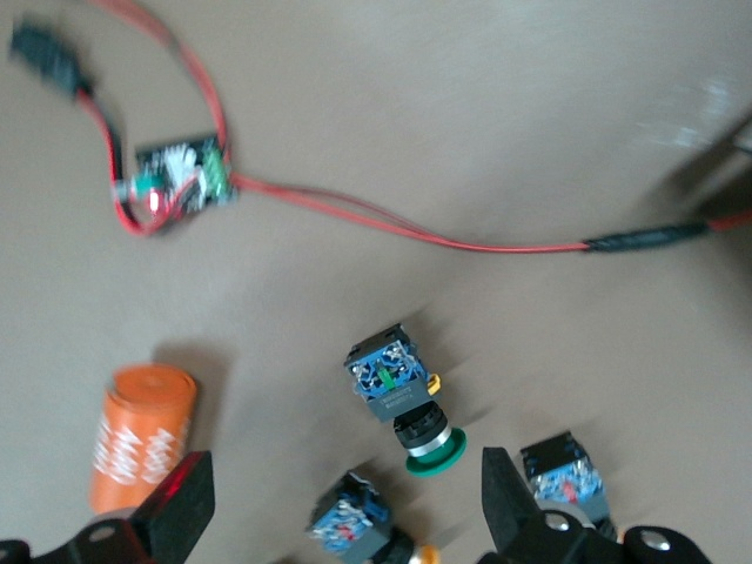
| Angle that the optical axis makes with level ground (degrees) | 75 |
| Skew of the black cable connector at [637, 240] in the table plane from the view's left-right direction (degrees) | 9 |
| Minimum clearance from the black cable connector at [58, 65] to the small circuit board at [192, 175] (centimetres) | 3.5 |
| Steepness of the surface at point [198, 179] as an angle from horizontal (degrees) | 4 |
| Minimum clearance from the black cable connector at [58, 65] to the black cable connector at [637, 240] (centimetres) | 26.7 |
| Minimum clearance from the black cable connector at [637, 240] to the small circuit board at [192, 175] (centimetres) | 18.6 |
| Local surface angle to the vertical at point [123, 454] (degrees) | 87 |
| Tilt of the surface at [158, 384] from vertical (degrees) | 6 |
